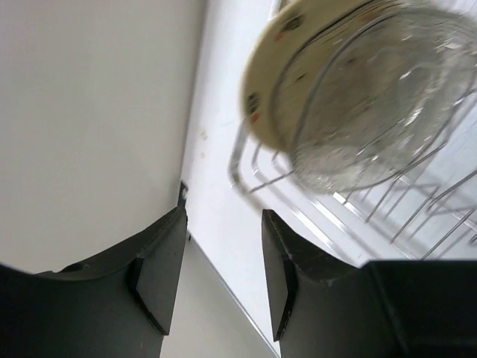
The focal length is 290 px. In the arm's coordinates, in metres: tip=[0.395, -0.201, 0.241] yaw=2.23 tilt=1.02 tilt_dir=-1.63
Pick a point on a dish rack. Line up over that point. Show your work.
Dish rack: at (418, 215)
Spot straight below the gripper: (407, 157)
Error right in the image: about 0.017 m
Error up in the image: about -0.056 m
Image right, in the arm's axes = (cos(yaw), sin(yaw)) = (cos(2.23), sin(2.23)) = (-0.612, 0.790)
Image up, in the arm's axes = (-sin(yaw), cos(yaw)) = (-0.790, -0.612)
Move = error right * image right + error up * image up = 0.017 * (-0.612, 0.790) + (-0.056) * (-0.790, -0.612) = (0.034, 0.048) m
Target = tip + move = (0.395, -0.201) + (0.034, 0.048) = (0.429, -0.153) m
Length of the move = sqrt(0.034^2 + 0.048^2) = 0.059 m
Lined up before moving (within 0.02 m)? 0.059 >= 0.02, so no
